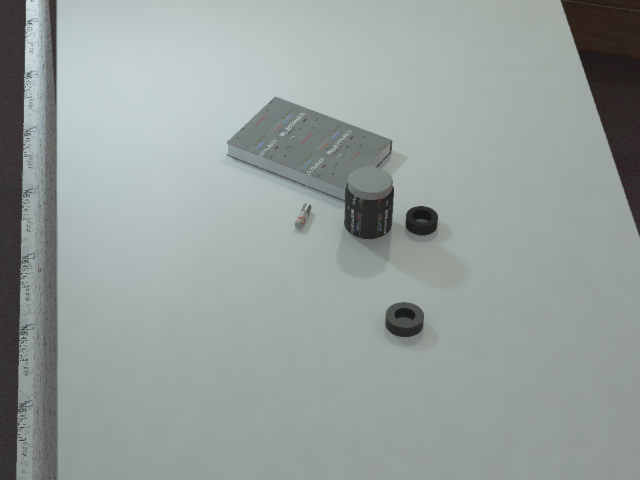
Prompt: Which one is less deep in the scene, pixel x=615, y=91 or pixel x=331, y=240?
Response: pixel x=331, y=240

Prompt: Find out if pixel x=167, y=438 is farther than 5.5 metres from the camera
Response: No

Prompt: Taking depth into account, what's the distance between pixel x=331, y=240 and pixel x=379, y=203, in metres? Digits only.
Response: 0.10

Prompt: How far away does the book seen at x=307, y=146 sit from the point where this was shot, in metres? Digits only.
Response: 3.46

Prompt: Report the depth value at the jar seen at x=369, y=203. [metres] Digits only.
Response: 3.26

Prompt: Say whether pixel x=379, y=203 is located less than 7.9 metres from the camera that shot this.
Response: Yes

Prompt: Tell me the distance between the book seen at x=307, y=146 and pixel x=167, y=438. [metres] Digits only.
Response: 0.69

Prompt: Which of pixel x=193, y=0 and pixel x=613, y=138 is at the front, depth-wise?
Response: pixel x=193, y=0

